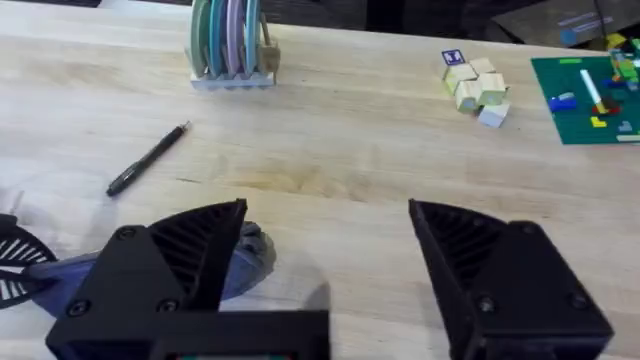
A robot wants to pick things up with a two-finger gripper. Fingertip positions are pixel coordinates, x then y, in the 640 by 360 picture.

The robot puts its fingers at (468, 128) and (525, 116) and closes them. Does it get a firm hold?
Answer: No

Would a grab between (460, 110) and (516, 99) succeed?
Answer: Yes

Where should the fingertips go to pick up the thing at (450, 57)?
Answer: [[446, 90], [506, 84]]

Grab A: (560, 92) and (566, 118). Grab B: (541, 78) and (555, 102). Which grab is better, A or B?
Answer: A

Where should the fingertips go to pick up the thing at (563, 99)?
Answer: [[545, 103], [580, 107]]

